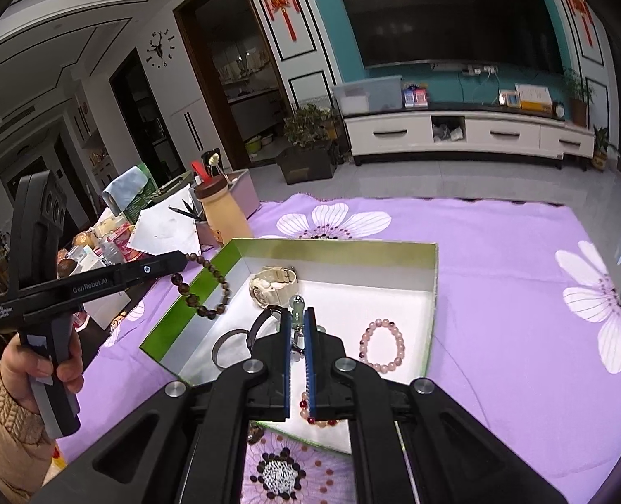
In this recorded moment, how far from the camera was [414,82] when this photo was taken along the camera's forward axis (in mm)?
1479

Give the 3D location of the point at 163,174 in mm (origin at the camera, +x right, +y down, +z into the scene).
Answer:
(-2330, -1247, 3441)

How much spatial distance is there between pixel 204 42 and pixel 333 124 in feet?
6.038

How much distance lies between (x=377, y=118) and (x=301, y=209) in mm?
1354

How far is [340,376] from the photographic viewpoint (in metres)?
0.074

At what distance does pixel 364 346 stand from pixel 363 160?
1.765m

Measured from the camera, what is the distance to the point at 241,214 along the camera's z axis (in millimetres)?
453

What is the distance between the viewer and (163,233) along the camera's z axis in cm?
47.4

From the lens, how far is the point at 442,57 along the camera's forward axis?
1217 millimetres

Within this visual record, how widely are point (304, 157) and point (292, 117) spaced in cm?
41.9

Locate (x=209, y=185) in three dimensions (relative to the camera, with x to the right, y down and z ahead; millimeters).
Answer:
(-169, -112, 394)

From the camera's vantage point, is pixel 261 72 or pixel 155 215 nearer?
pixel 155 215

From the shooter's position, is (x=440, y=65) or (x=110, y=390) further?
(x=440, y=65)

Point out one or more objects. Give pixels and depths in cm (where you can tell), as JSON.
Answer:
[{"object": "cream watch", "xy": [272, 288], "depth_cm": 30.6}, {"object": "pink bead bracelet", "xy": [382, 346]}, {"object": "bear-print bottle", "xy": [224, 210], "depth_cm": 42.4}, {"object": "dark bangle", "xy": [230, 346]}, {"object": "brown wooden bead bracelet", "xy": [203, 292]}, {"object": "pale green bead bracelet", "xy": [296, 313]}]

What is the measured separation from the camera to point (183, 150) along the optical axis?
268.1cm

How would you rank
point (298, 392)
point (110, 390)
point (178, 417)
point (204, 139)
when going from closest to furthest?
point (178, 417), point (298, 392), point (110, 390), point (204, 139)

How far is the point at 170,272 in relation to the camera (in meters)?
0.193

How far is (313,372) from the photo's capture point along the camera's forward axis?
0.253 ft
